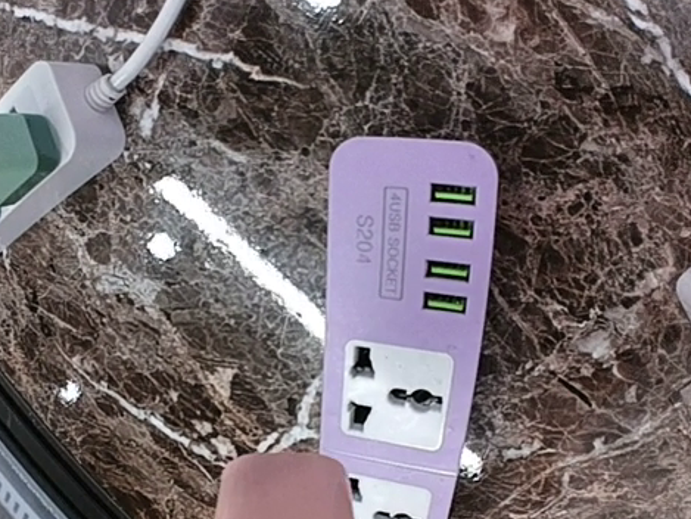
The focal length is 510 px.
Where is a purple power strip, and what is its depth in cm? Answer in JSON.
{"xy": [411, 202], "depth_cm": 13.6}
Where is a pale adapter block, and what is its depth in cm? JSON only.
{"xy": [49, 89], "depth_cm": 17.5}
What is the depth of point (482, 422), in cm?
17.6
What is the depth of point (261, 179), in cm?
18.4
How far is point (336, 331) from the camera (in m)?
0.156
